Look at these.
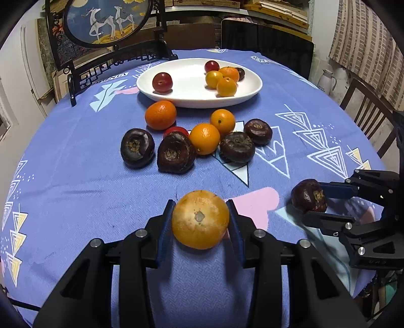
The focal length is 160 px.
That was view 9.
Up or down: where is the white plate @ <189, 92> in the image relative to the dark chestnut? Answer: Up.
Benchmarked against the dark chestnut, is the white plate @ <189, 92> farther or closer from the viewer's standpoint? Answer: Farther.
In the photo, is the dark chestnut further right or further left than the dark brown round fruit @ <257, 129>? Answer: Left.
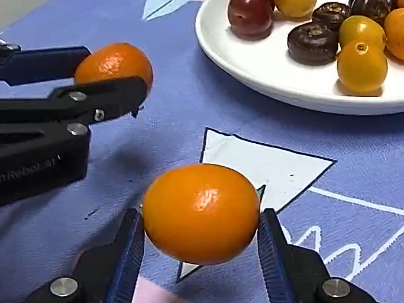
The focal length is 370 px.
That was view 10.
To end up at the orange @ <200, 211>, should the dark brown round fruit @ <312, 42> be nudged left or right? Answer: Left.
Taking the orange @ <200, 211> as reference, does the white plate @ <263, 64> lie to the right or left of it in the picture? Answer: Right.
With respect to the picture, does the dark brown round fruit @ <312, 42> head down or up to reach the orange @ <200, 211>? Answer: Down.
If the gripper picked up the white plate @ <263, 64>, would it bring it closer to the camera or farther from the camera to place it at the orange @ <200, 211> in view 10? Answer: Closer.
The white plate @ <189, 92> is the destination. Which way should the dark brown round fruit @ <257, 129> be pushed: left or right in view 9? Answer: Left.
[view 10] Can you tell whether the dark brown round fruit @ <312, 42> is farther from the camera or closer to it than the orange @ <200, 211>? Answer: Farther.
